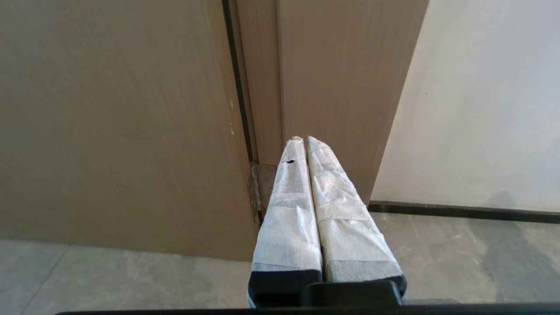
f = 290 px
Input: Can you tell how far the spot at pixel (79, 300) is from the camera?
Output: Around 74.8 centimetres.
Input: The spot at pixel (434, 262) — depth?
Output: Approximately 79.9 centimetres.
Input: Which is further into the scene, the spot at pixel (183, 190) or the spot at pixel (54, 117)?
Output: My answer is the spot at pixel (183, 190).
